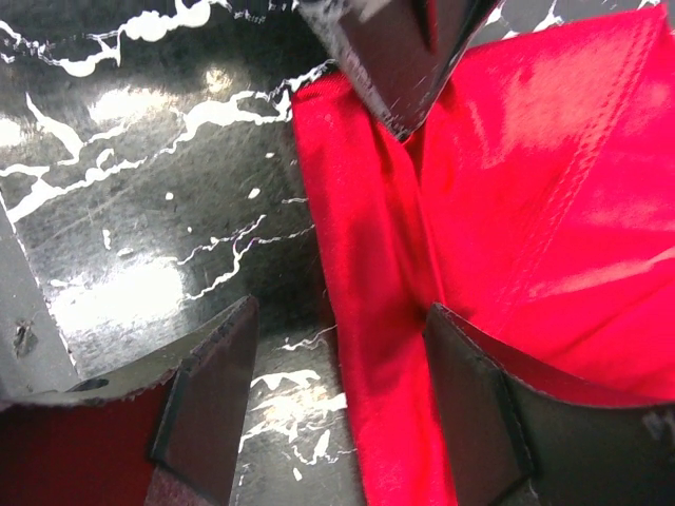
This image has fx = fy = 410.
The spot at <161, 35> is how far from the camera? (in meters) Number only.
0.139
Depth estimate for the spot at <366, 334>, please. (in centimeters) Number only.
15.7
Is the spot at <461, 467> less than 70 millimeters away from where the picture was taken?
no
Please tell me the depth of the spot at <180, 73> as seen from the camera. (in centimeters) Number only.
14.2
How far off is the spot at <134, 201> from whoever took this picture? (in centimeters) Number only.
14.6
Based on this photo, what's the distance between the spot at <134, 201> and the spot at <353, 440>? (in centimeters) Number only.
13.3
